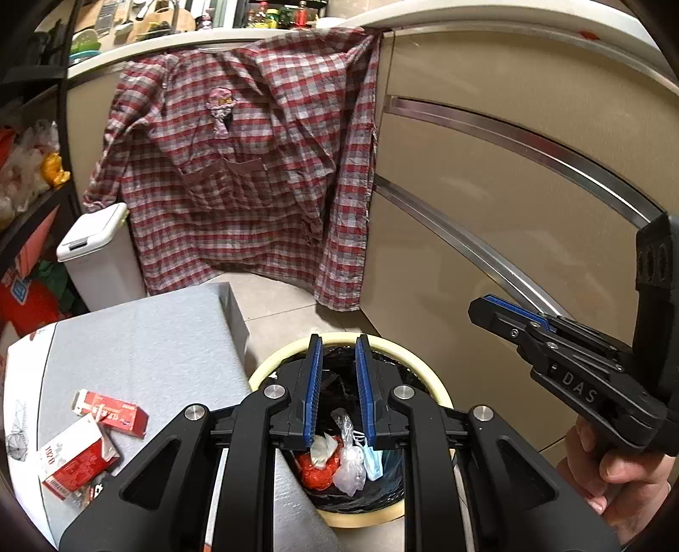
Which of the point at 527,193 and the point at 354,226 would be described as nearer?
the point at 527,193

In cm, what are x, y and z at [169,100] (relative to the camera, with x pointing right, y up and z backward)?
(-47.6, 49.1, -48.8)

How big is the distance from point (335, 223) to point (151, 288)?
25.68 inches

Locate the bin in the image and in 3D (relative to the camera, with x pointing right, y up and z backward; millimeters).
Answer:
(428, 378), at (128, -146, -340)

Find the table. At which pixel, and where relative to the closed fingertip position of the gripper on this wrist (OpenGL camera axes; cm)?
(148, 339), offset (-27.1, -5.5, -15.9)

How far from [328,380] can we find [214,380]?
0.14 m

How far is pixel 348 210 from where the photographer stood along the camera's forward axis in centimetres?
58.2

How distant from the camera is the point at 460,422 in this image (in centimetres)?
6.8

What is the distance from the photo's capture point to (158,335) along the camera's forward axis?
300 millimetres

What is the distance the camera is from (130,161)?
51.6 centimetres

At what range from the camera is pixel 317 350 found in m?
0.10

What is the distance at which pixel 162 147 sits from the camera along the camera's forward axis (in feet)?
1.76

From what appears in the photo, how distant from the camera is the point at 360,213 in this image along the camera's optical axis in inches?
22.44

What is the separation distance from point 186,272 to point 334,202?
1.895 ft

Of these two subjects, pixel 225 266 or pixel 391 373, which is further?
pixel 225 266

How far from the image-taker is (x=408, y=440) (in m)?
0.06

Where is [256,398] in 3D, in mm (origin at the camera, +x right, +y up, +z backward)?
(-26, -38, -73)

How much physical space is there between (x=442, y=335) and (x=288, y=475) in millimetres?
348

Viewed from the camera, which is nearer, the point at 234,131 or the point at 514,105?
the point at 514,105
